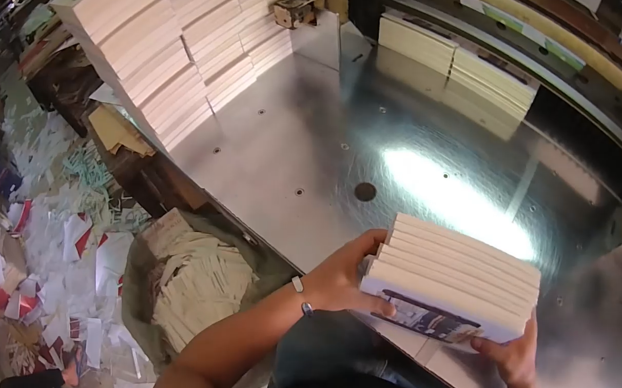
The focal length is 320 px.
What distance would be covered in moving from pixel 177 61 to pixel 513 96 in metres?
0.704

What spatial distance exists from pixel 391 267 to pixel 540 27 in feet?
1.614

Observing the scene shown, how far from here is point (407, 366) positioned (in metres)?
0.507

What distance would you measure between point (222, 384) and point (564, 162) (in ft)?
2.950

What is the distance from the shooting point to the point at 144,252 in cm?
83.4

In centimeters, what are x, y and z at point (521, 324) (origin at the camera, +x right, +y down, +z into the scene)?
(25.2, 15.0, 29.4)

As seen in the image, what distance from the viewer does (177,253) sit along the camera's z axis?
905mm

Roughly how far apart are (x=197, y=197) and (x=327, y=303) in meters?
0.685

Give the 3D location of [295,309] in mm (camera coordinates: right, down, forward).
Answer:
(-21, 156, 409)

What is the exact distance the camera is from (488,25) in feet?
1.634

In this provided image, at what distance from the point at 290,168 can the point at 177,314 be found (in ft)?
1.719

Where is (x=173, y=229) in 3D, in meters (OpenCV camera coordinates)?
(-0.428, 0.103, 0.923)

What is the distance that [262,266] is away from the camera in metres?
0.764

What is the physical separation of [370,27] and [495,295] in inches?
28.53

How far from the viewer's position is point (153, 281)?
859mm

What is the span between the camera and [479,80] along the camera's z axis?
0.634 m

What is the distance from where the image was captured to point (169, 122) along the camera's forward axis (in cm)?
58.7

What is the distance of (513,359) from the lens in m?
0.315
